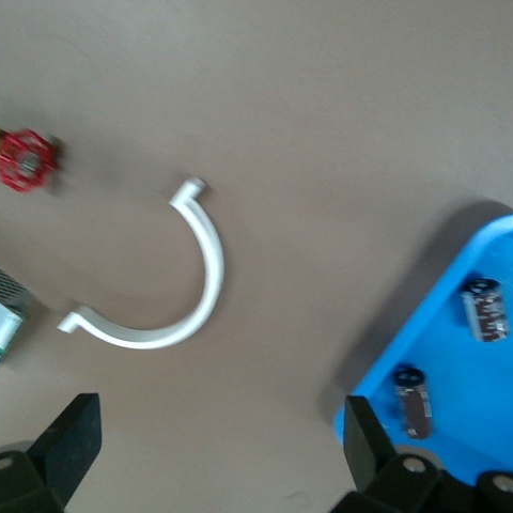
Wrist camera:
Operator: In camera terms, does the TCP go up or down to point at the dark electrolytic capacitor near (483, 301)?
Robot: up
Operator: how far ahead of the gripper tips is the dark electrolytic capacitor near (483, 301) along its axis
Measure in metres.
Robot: about 0.170 meters
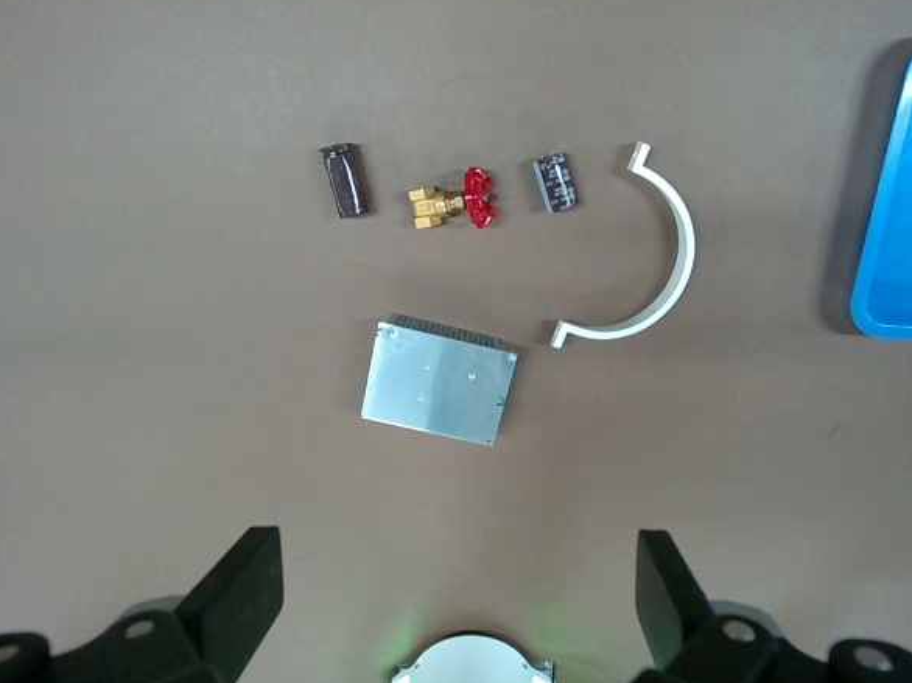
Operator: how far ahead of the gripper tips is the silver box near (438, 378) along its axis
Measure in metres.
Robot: about 0.397 meters
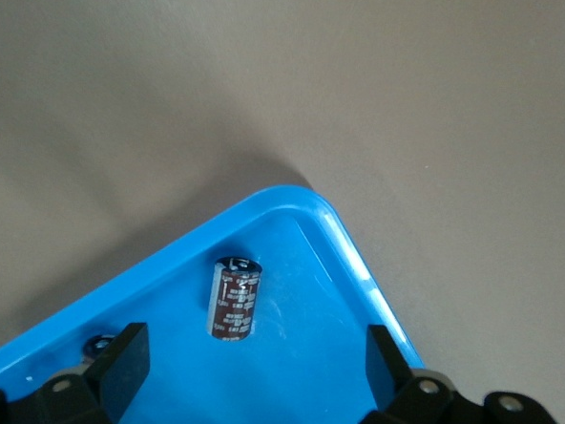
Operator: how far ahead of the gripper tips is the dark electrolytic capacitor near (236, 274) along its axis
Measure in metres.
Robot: about 0.059 meters
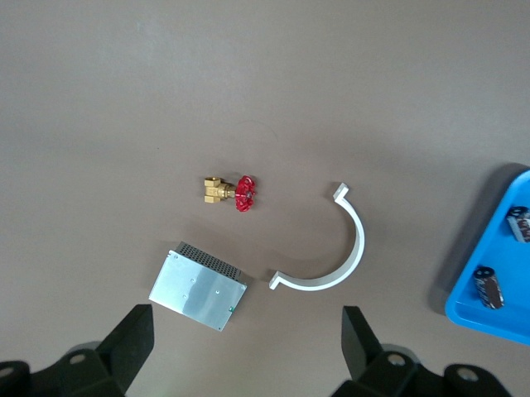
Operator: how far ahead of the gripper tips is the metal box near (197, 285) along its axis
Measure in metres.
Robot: about 0.324 meters
